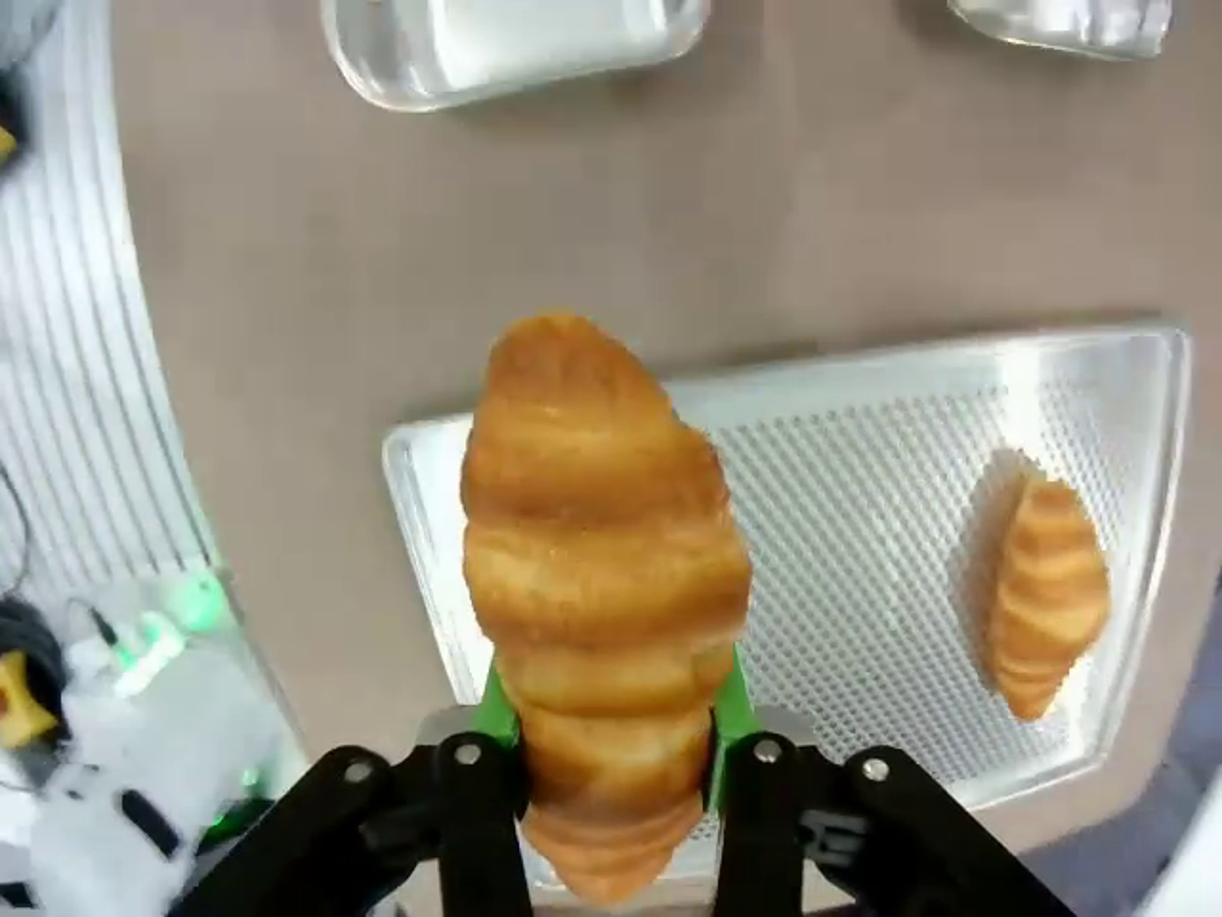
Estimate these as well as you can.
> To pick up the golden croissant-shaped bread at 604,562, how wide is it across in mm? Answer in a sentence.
I'd estimate 43mm.
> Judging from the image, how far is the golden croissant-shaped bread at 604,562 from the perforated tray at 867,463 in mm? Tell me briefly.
Best guess: 232mm.
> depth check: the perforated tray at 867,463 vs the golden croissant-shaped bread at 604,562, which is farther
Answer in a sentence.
It would be the perforated tray.
